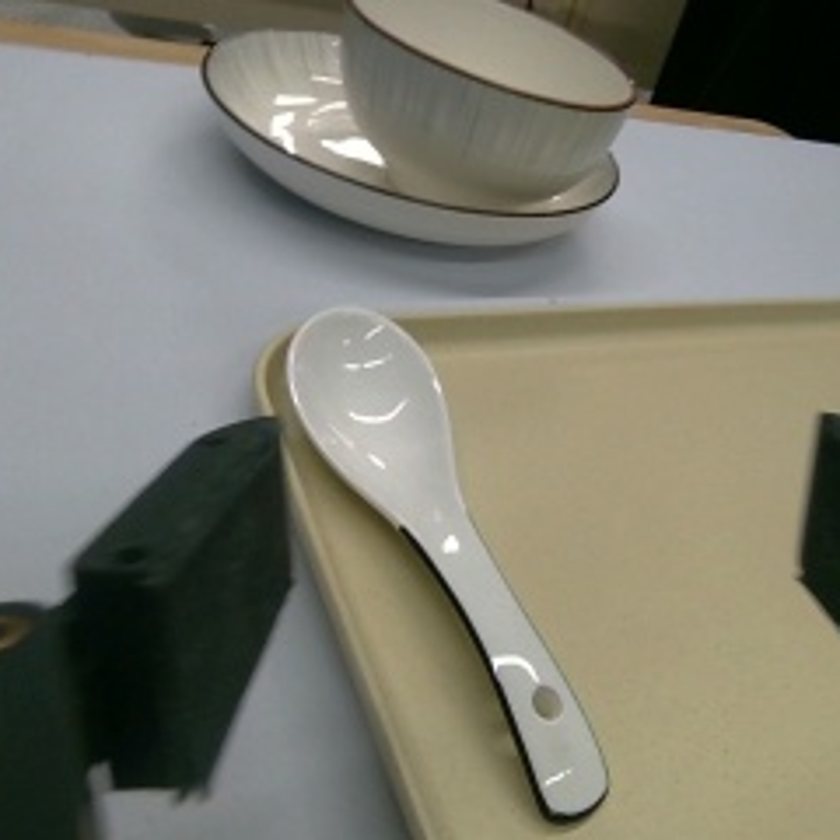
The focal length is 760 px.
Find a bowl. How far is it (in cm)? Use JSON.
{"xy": [491, 99], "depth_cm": 24.8}
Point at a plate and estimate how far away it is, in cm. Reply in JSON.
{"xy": [271, 71], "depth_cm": 34.0}
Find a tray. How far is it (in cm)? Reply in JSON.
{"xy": [635, 411], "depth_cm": 25.2}
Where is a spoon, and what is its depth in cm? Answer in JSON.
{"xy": [362, 379], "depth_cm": 20.0}
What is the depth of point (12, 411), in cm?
18.4
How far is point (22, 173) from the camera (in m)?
0.263
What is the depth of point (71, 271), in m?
0.230
